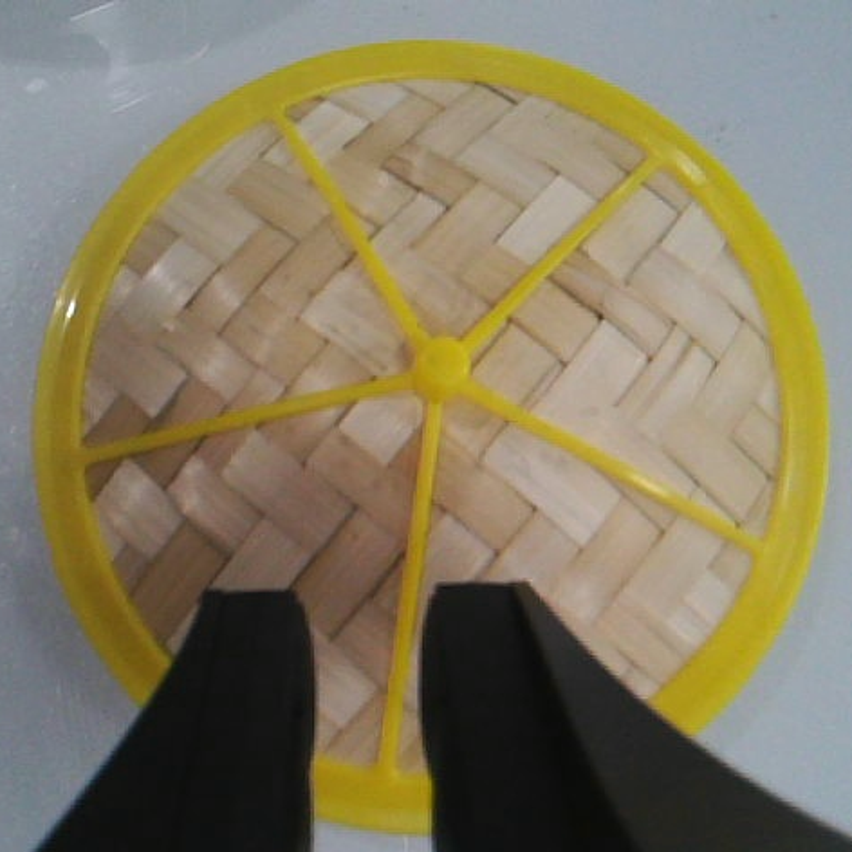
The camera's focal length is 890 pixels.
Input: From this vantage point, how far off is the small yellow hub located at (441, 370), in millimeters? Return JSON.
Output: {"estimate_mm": 221}
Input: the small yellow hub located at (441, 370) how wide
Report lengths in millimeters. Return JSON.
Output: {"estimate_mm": 14}
